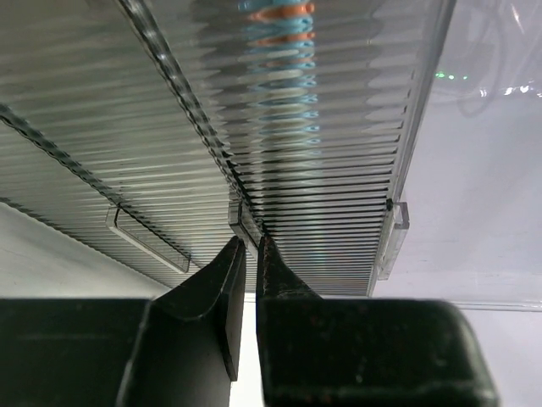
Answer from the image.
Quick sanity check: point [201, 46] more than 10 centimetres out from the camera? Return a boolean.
False
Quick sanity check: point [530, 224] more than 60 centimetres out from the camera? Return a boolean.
False
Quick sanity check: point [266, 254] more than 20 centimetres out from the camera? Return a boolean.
False
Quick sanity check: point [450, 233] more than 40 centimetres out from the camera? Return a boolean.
True
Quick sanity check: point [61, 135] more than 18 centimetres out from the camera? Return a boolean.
False
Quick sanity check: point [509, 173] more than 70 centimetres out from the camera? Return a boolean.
False
